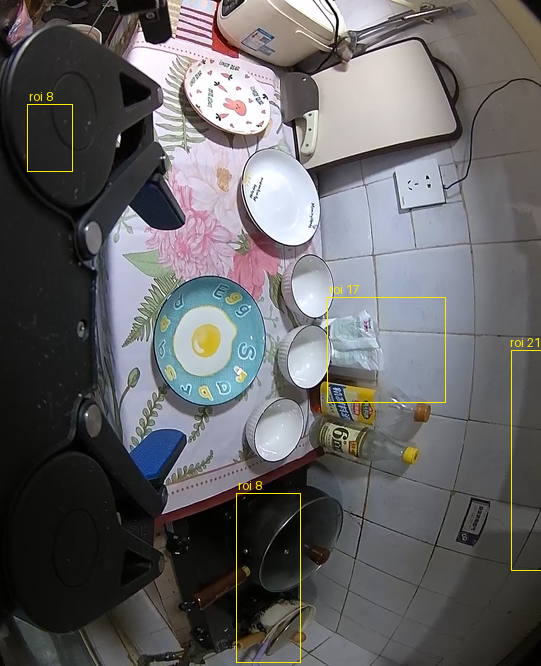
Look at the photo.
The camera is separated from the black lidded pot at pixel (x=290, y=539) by 0.55m.
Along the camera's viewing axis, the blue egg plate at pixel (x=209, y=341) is 0.50m out.
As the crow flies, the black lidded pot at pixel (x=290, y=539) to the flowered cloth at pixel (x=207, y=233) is 0.63m.
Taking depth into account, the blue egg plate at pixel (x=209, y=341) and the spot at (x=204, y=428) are 0.15m apart.
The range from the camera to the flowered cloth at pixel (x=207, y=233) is 0.49m.
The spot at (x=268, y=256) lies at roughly 0.57m from the camera.
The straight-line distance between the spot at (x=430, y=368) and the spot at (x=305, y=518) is 0.42m.
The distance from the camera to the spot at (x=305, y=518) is 0.60m.
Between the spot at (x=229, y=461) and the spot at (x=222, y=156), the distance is 0.56m.
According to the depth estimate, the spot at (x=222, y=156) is 0.50m from the camera.
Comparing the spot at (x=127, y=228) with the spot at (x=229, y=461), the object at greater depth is the spot at (x=229, y=461).
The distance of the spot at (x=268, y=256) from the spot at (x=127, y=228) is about 0.27m.
